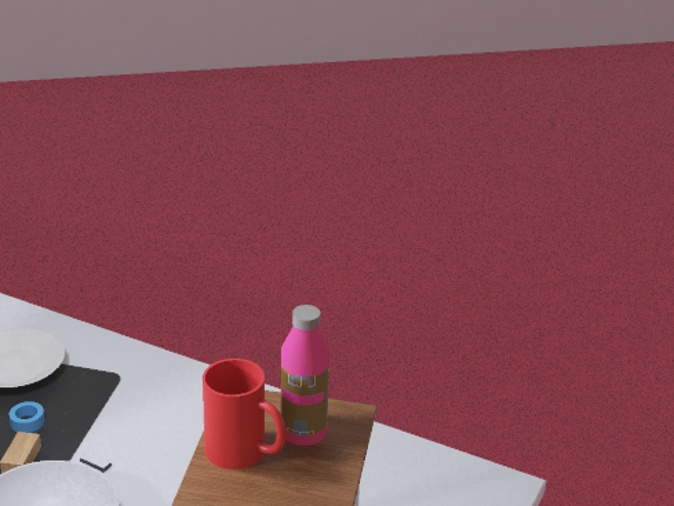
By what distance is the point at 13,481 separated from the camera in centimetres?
157.9

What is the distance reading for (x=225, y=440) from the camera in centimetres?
128.7

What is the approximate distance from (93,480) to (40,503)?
7.6 centimetres

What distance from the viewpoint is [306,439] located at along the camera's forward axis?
4.399ft

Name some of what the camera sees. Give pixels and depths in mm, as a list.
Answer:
- mug (237, 414): 1268 mm
- plate (13, 357): 1864 mm
- bottle (305, 378): 1296 mm

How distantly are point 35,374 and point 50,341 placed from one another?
0.070 m

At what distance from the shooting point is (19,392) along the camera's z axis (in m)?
1.798

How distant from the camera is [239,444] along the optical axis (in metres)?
1.290

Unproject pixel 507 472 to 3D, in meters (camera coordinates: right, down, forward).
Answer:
(0.243, 0.311, 1.684)

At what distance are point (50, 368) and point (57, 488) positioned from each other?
0.909 feet

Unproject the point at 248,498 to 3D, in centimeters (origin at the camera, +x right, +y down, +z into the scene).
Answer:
(-9.4, 26.3, 127.0)

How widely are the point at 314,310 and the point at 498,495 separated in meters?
0.513

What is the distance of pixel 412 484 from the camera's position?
1.656 metres

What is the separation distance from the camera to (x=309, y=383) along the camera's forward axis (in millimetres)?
1300

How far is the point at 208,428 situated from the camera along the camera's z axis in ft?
4.242
